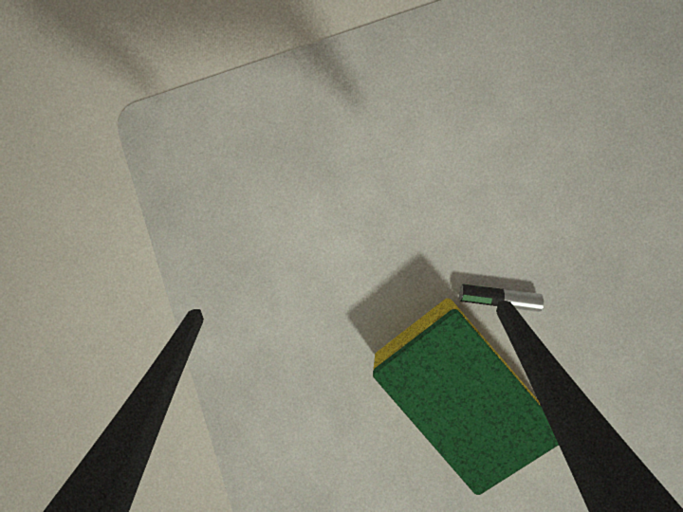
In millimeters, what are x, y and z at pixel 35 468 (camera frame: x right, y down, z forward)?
(-234, 163, 283)

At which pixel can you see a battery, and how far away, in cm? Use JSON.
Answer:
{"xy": [497, 294], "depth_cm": 20.8}

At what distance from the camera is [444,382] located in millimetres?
198

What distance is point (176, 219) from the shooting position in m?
0.24

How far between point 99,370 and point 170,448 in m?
0.07

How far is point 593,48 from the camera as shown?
19.4 centimetres

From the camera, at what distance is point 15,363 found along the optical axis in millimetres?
272

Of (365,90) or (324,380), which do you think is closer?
(365,90)

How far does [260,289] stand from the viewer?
23.7 cm

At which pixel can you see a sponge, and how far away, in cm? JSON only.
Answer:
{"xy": [463, 397], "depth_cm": 19.8}

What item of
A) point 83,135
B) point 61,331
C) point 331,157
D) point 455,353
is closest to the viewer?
point 455,353

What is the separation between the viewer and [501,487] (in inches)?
9.20

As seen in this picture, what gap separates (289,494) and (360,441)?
66 mm

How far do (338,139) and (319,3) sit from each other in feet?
0.25

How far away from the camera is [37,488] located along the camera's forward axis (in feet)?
0.94

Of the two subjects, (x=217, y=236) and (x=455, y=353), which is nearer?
(x=455, y=353)

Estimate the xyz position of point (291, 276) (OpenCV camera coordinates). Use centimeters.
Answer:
(-3.1, 1.3, 23.3)

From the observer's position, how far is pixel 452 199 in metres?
0.21

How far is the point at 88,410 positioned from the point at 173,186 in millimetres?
177
